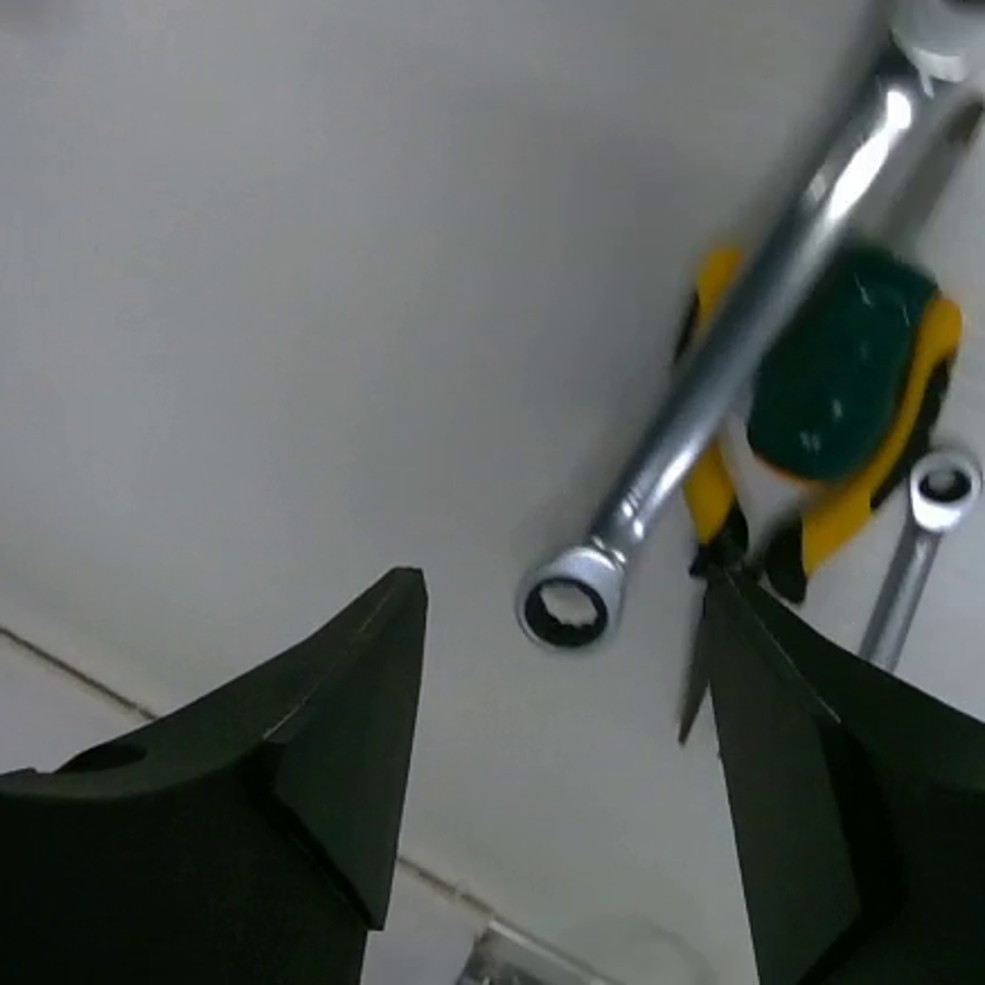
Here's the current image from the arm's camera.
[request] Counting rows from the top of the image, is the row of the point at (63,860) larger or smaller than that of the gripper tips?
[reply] Larger.
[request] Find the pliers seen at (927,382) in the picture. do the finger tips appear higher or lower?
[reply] Lower.
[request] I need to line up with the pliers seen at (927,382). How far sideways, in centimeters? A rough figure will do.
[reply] Right: 9 cm.
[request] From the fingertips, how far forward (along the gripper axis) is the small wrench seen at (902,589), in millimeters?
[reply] 54 mm.
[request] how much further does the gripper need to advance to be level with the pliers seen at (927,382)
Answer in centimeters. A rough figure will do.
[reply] 7 cm.
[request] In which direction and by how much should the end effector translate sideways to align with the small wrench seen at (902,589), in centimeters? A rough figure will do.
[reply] Right: 10 cm.
